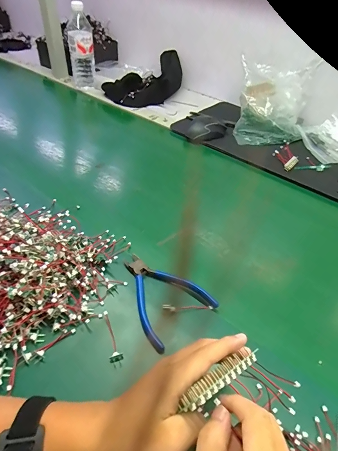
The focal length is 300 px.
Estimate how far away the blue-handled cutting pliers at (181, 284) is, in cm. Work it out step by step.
Opposite edges: (133, 255), (161, 354)
Physical size across the view ≈ 13.9 cm
Size in pixels = sqrt((161 - 133)^2 + (354 - 255)^2) = 103 px
Depth = focal length * physical size / size in pixels = 300 * 13.9 / 103 = 40.5 cm
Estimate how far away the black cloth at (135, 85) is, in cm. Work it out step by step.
Opposite edges: (105, 96), (179, 58)
Physical size across the view ≈ 26.8 cm
Size in pixels = sqrt((179 - 105)^2 + (96 - 58)^2) = 83 px
Depth = focal length * physical size / size in pixels = 300 * 26.8 / 83 = 96.9 cm
